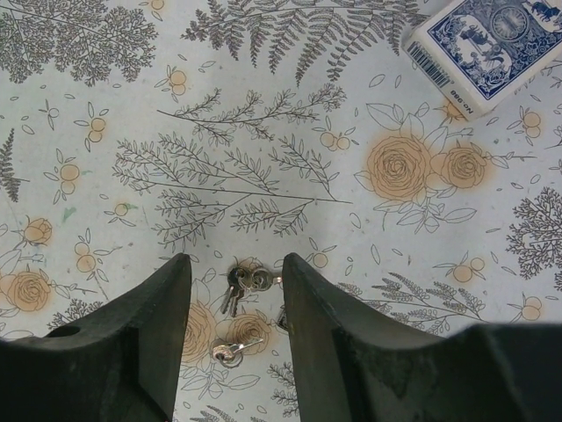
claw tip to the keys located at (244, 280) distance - 0.094 m
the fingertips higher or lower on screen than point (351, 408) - higher
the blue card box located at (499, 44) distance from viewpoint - 0.222 m
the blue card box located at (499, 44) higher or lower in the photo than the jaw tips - higher
